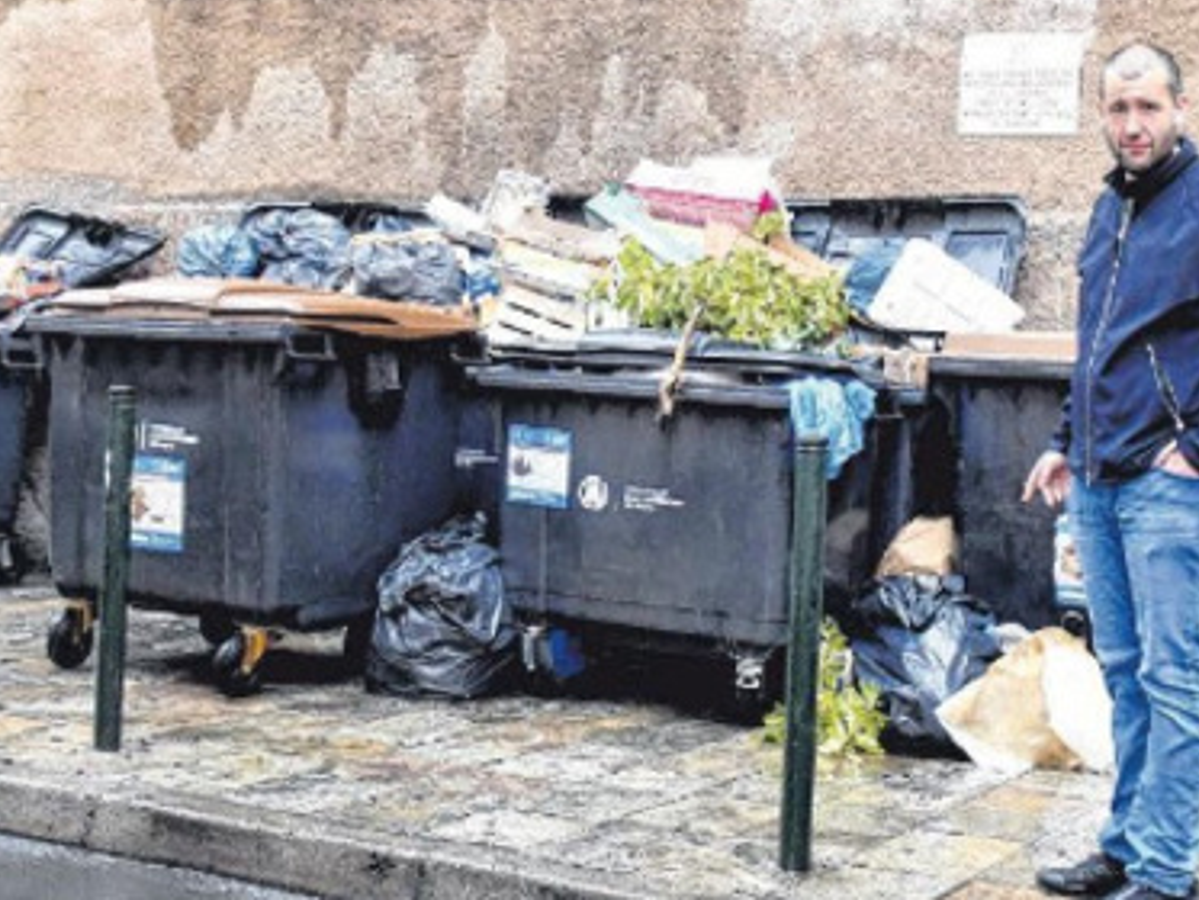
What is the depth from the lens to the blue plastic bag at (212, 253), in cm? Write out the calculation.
Edge pixels: (175, 254), (260, 254)
Real span across the view ≈ 36.7 cm
Span in the image = 260 - 175 = 85 px
Focal length ≈ 1970 px
Distance from the camera = focal length × real span / span in the image = 1970 × 36.7 / 85 = 850.6 cm
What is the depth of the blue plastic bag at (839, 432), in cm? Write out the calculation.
Edge pixels: (829, 376), (829, 480)
Real span across the view ≈ 32.1 cm
Span in the image = 480 - 376 = 104 px
Distance from the camera = focal length × real span / span in the image = 1970 × 32.1 / 104 = 608.0 cm
